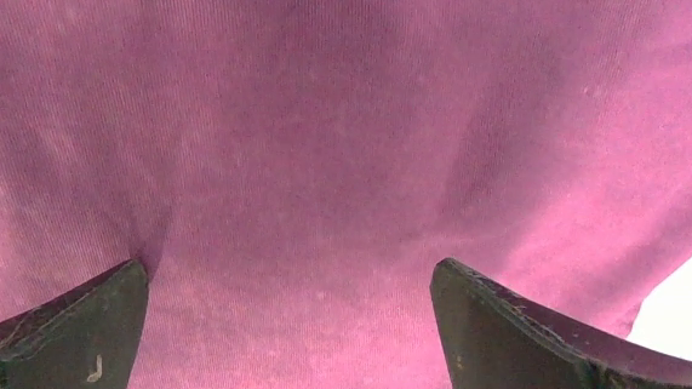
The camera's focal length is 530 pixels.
Question: How much more forward travel do the fingers need to be level with the cloth at 291,102?
Answer: 2.5 cm

Question: In which direction and by how much should the end effector translate sideways to align with the cloth at 291,102?
Answer: 0.1 cm to the right

